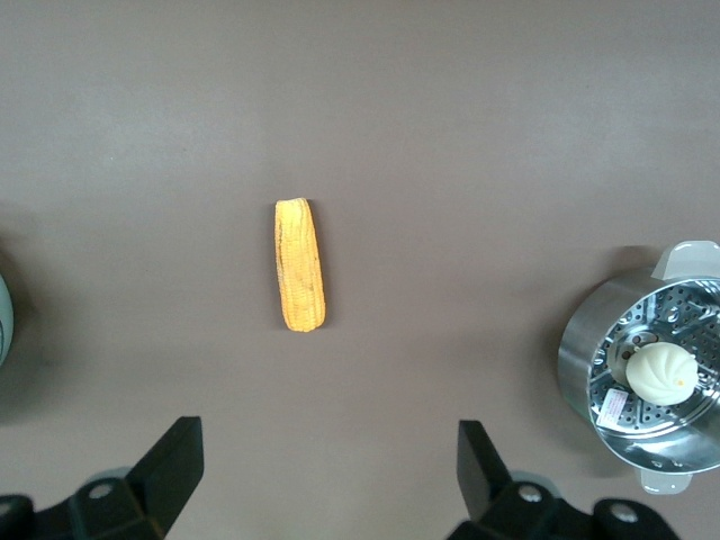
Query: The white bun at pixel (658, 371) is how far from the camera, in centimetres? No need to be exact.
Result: Somewhere near 51 cm.
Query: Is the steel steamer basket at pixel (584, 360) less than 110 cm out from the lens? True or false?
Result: True
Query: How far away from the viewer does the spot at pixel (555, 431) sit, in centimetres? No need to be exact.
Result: Approximately 59 cm.
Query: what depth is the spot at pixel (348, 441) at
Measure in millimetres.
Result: The spot at pixel (348, 441) sits about 581 mm away.
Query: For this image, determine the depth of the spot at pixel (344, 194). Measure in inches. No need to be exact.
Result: Close to 20 in.
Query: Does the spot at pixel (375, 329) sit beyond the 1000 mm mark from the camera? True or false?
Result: False
